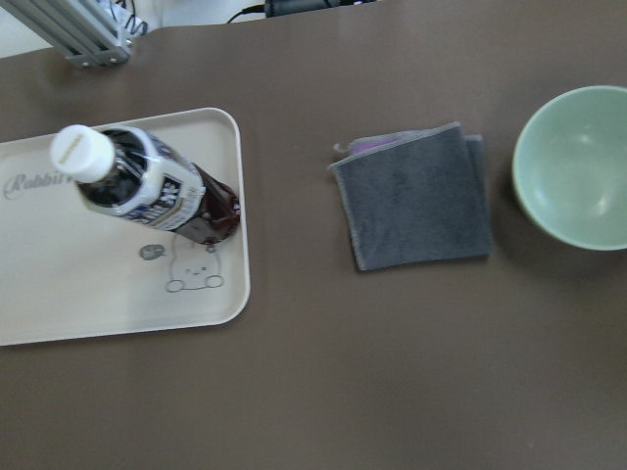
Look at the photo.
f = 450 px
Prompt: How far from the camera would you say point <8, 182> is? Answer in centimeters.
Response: 50.4

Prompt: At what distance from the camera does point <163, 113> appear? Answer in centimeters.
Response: 48.6

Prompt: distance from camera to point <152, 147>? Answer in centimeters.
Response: 29.2

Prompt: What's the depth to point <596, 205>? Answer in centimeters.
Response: 40.1

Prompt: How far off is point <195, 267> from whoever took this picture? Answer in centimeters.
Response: 45.6

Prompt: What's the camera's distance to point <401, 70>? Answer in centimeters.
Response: 45.5

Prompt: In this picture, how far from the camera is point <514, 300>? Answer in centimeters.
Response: 40.9

